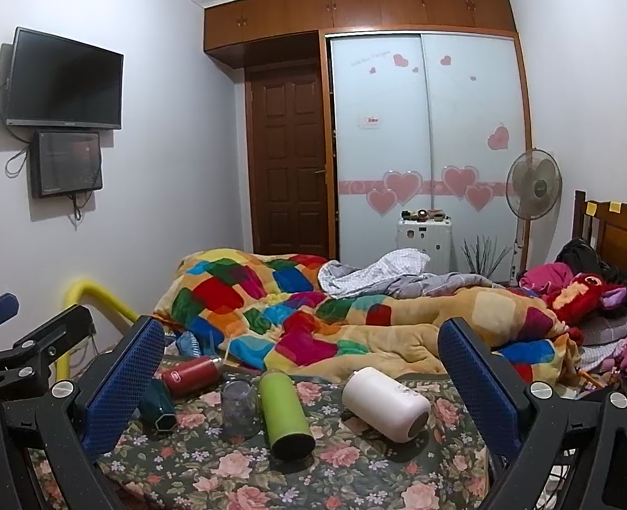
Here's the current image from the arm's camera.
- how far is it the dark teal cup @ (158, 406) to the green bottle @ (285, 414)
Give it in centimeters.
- 21.9 centimeters
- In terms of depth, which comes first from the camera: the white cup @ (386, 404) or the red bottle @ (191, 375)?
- the white cup
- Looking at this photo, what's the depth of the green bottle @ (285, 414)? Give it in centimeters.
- 46.1 centimeters
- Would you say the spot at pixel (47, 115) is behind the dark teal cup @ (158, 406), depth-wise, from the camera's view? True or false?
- true
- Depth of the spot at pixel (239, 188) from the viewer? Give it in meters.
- 3.202 meters
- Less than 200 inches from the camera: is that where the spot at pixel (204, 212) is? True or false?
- true
